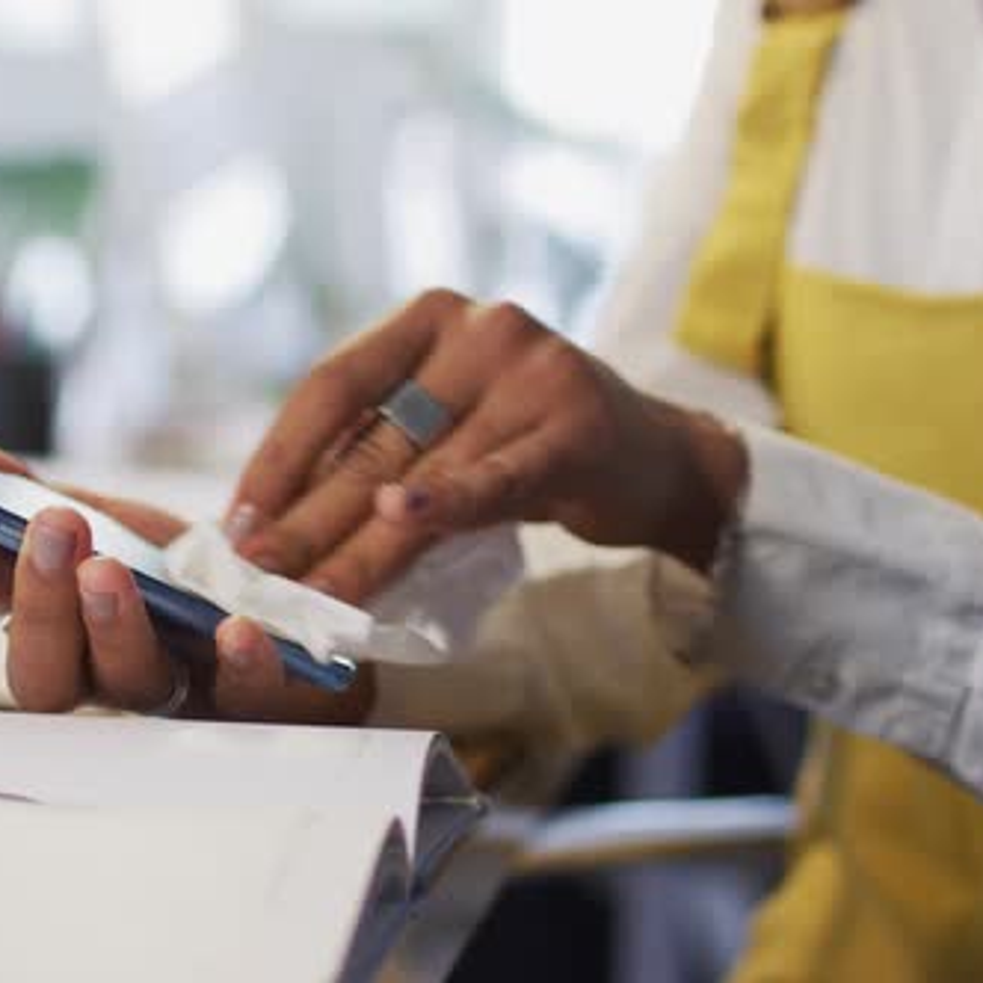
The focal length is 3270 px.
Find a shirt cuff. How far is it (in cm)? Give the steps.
Location: (854, 596)
Edges: (744, 439), (963, 697)
Size in the image = √((963 − 744)² + (697 − 439)²) = 338 px
Real size ≈ 9.5 cm
Depth = focal length × real size / size in the image = 3270 × 9.5 / 338 = 91.9 cm
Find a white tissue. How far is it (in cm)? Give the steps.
Location: (347, 629)
Edges: (170, 575), (519, 578)
Size in the image = √((519 − 170)² + (578 − 575)²) = 349 px
Real size ≈ 8.4 cm
Depth = focal length × real size / size in the image = 3270 × 8.4 / 349 = 78.7 cm
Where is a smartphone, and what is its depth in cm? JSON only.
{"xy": [1, 510], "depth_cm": 72.4}
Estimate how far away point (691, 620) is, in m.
0.95
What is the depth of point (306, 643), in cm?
72.4
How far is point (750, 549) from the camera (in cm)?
91.7
